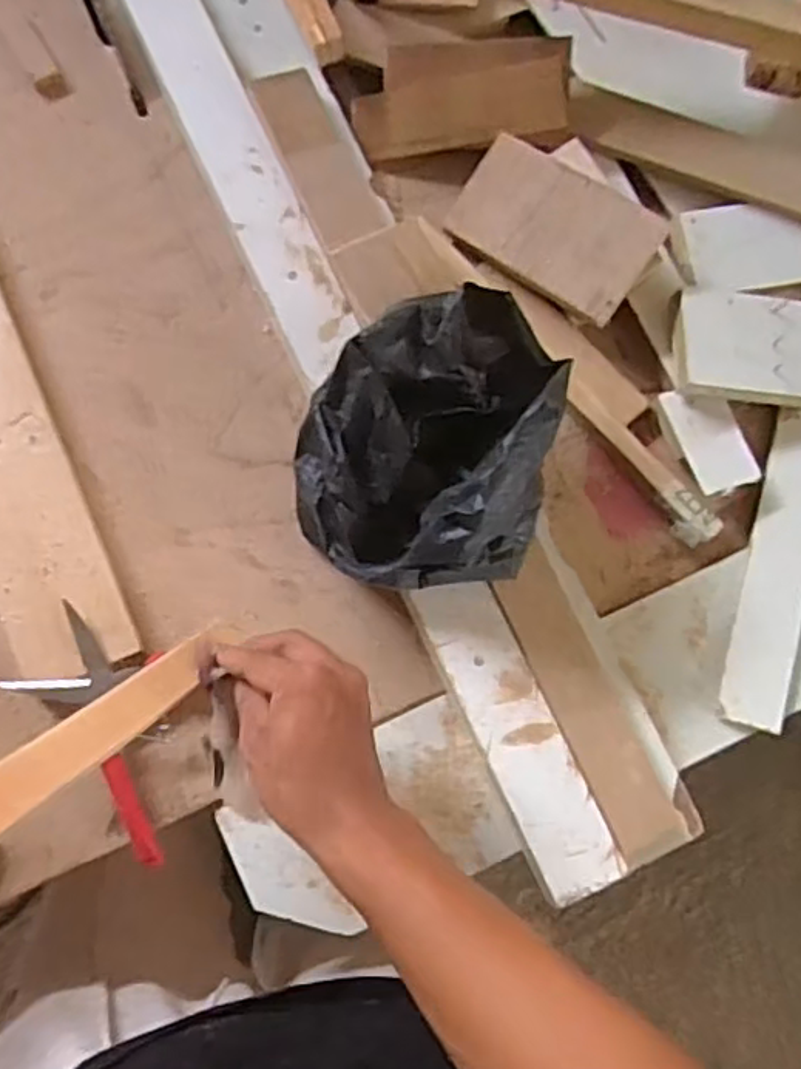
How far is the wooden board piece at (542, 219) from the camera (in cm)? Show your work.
Endpoints: (472, 174), (638, 280)
True size ≈ 14.6 cm
Size in pixels = √((638 - 472)² + (280 - 174)²) = 197 px
Focal length ≈ 870 px
Distance = focal length · true size / size in pixels = 870 · 14.6 / 197 = 64.5 cm
